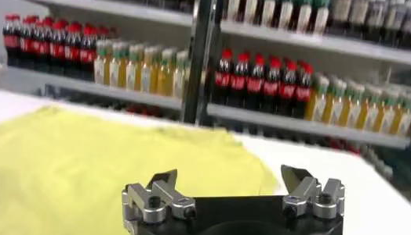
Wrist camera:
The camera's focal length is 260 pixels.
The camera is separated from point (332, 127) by 83.0 cm.
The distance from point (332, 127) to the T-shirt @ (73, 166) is 76.7 cm.
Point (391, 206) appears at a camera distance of 31.8 cm.
